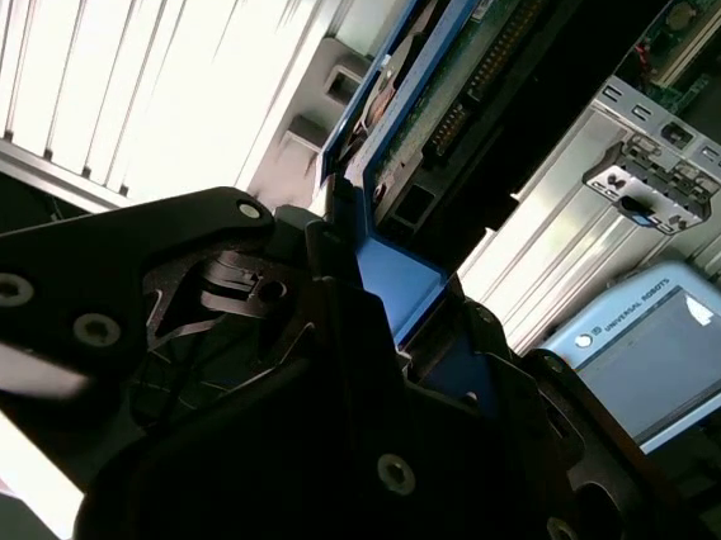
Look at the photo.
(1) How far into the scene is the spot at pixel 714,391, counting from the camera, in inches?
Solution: Roughly 24.3 inches from the viewpoint.
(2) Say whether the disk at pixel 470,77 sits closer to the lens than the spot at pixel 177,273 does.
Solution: No
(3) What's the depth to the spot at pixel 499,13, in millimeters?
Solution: Approximately 123 millimeters.
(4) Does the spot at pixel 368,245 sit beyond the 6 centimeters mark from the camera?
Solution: Yes
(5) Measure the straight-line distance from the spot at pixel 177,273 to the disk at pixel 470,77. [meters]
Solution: Looks like 0.083 meters.
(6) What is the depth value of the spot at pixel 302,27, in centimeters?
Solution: It's roughly 43.1 centimeters from the lens.
